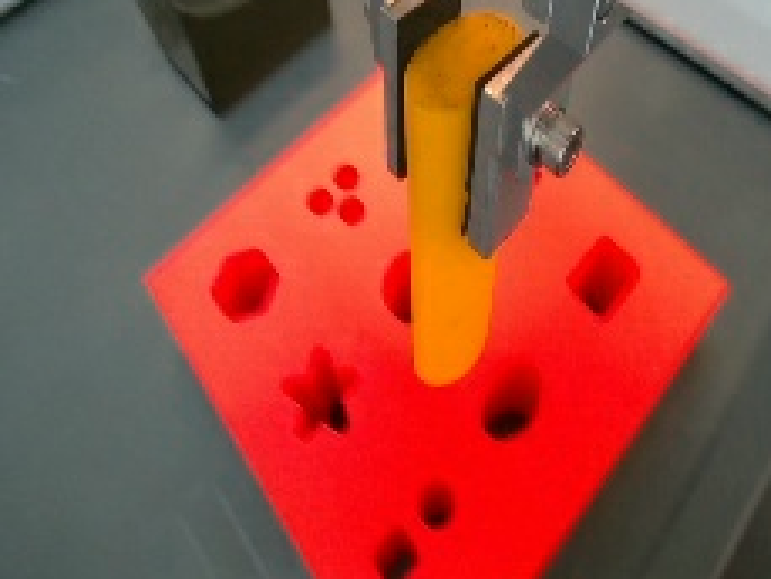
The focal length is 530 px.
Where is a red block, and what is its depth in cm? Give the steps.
Pixel: (422, 516)
Opposite edges: (230, 203), (581, 512)
Apparent size = √((581 − 230)² + (512 − 203)²) = 468 px
Real size ≈ 22.9 cm
Depth = focal length × real size / apparent size = 530 × 22.9 / 468 = 25.9 cm
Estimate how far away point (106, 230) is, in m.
0.376
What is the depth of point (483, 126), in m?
0.114
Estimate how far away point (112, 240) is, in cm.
37.2
